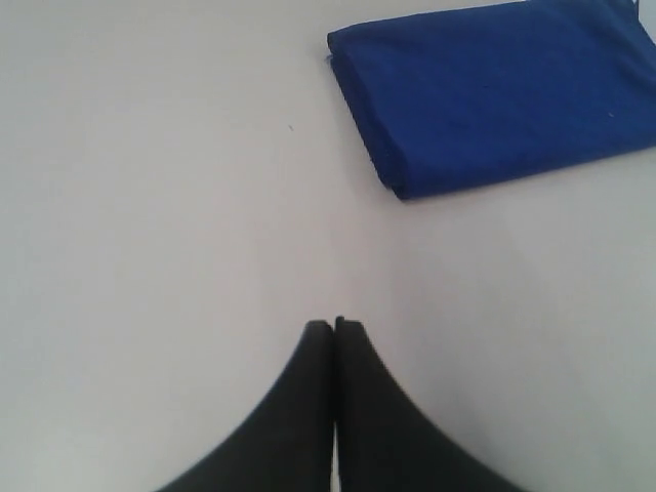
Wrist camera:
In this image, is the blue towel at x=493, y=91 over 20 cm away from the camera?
Yes.
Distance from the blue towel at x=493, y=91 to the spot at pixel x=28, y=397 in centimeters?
38.3
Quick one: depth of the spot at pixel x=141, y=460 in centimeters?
26.4
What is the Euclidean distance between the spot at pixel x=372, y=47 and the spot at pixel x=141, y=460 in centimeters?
34.9
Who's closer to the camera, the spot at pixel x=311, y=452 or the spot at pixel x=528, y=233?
spot at pixel x=311, y=452
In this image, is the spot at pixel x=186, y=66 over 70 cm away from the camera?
No.
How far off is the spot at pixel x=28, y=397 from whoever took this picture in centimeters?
27.5
